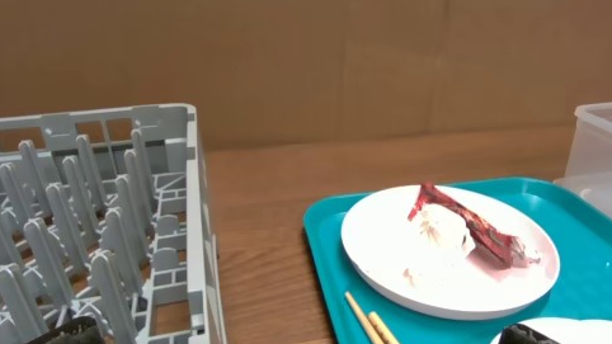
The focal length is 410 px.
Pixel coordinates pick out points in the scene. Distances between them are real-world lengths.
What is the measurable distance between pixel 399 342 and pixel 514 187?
0.276m

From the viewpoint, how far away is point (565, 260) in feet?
1.233

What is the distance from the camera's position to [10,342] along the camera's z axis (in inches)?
10.87

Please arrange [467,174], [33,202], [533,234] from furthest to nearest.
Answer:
[467,174], [33,202], [533,234]

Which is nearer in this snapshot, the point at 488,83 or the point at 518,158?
the point at 518,158

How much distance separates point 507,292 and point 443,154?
0.295m

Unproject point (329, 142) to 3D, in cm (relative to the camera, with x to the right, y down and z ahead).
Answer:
(3.6, -4.4, 64.0)

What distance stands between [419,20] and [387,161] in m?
0.198

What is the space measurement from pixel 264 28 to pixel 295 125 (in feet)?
0.466

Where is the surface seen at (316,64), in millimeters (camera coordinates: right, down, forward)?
(15, -149, 582)

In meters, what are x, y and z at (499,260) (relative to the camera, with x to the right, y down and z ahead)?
(0.174, 0.080, 0.366)

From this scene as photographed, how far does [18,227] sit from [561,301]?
1.648 feet

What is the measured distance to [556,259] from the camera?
344 millimetres

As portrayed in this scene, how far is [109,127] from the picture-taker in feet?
1.608

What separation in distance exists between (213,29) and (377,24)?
219mm

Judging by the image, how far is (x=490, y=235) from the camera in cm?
34.0

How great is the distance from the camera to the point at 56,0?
0.498 metres

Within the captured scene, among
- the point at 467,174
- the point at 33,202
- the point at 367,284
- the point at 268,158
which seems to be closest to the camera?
the point at 367,284

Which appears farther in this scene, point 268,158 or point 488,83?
point 488,83

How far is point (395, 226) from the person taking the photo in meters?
0.417

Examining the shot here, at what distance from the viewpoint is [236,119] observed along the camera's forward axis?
601mm

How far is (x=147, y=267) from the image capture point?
372 millimetres

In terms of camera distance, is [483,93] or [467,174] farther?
[483,93]
